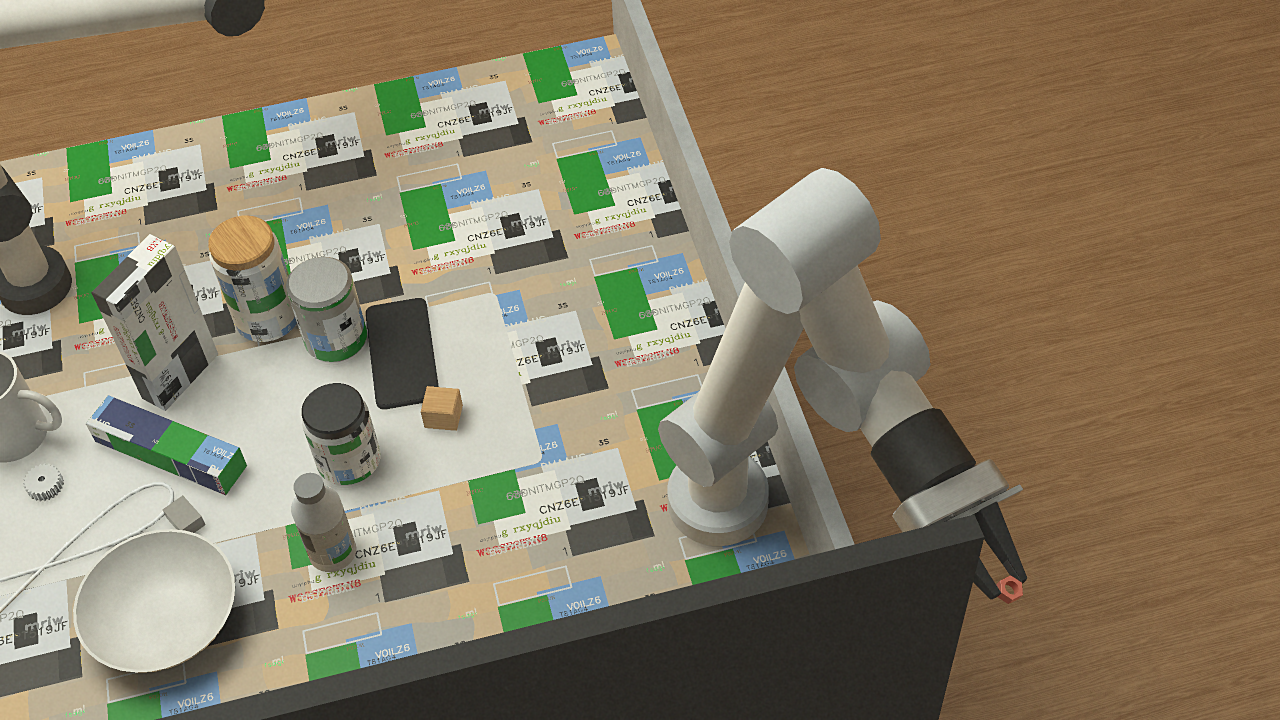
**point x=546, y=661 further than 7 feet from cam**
no

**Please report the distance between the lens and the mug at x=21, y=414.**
6.0 feet

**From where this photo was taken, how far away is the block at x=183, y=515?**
5.9 feet

